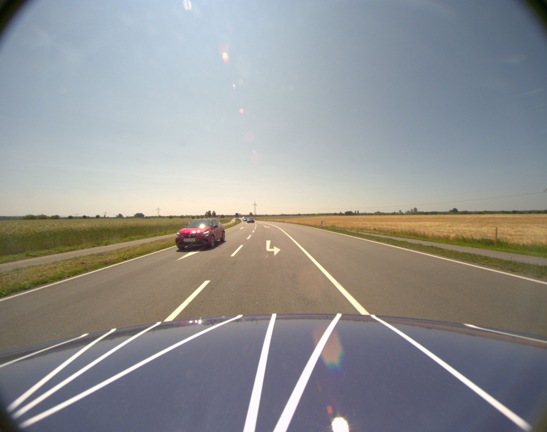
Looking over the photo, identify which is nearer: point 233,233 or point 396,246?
point 396,246

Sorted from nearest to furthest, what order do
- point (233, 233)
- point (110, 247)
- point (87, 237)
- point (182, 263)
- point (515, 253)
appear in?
point (182, 263), point (515, 253), point (110, 247), point (87, 237), point (233, 233)

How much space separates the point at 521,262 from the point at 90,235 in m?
24.7

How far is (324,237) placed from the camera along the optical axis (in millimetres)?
13655

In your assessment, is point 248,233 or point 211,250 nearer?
point 211,250

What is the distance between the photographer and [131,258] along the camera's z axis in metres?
8.51

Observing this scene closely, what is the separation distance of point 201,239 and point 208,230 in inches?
38.4

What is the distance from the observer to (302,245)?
10.5m

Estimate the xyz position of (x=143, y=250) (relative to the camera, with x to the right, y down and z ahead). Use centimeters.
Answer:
(-698, 174, 1020)

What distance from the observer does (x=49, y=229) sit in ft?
41.0

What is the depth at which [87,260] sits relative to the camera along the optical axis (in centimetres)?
831

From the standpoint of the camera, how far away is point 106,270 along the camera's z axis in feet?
22.0

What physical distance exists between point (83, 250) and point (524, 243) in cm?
2530

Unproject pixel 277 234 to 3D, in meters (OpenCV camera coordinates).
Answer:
(0.28, 1.50, 17.53)

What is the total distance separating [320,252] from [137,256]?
331 inches

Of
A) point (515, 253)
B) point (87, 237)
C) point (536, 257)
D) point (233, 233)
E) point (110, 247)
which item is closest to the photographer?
point (536, 257)

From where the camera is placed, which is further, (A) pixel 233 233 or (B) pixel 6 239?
(A) pixel 233 233

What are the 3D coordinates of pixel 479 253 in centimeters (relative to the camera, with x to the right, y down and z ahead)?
(1047, 178, 980)

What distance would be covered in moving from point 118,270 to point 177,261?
1.87 metres

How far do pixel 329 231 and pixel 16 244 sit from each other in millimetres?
20547

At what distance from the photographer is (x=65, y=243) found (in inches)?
488

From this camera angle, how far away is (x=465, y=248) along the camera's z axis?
37.1ft

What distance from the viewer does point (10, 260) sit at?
8730mm
